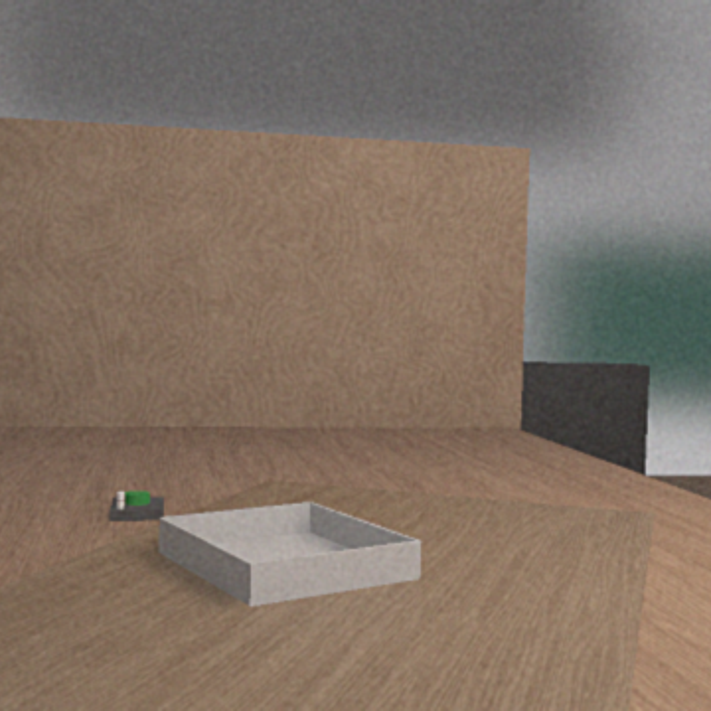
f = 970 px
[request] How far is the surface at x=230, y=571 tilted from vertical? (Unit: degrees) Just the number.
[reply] 0
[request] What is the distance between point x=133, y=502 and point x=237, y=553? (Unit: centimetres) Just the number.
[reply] 18.8
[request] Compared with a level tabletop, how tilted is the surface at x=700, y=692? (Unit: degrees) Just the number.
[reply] 0
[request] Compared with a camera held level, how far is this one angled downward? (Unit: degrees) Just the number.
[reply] 3
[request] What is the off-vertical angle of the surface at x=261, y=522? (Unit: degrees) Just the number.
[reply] 0
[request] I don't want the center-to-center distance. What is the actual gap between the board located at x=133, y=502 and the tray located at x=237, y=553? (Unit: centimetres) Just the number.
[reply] 11.4
